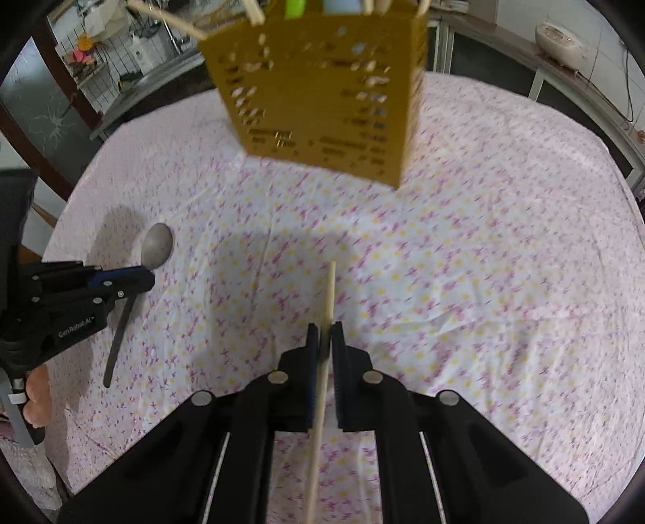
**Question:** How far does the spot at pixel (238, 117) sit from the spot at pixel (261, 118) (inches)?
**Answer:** 1.0 in

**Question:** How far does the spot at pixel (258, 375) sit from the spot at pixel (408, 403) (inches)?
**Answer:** 4.2 in

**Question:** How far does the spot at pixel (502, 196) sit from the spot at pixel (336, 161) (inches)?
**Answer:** 5.8 in

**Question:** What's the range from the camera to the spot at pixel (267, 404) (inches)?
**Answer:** 2.5 in

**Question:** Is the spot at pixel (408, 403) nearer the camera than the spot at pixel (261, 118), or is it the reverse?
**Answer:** the spot at pixel (408, 403)

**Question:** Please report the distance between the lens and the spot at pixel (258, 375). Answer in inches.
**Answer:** 5.5 in

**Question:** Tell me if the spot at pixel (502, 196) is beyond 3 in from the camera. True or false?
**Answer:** true

